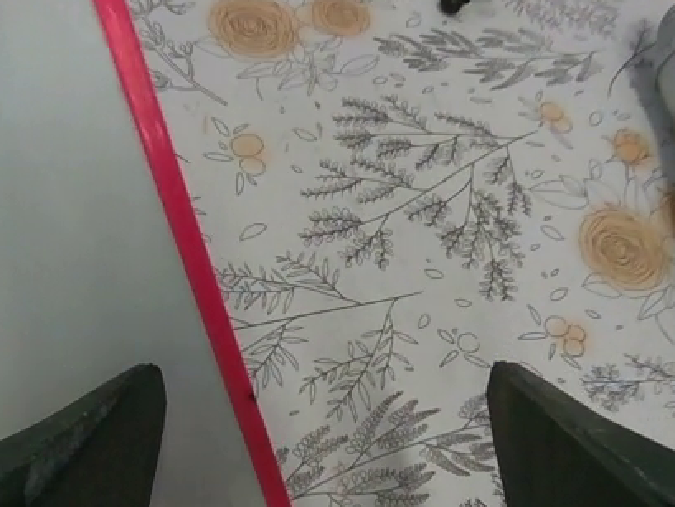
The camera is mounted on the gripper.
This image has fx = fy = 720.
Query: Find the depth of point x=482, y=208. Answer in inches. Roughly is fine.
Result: 11 inches.
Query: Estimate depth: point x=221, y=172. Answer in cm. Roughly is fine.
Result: 27 centimetres.
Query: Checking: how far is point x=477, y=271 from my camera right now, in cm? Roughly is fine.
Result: 27 centimetres.
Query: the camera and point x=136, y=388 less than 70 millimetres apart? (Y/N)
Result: N.
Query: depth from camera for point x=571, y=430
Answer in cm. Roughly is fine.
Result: 10 centimetres.
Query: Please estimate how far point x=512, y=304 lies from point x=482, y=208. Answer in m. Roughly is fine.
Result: 0.04 metres.
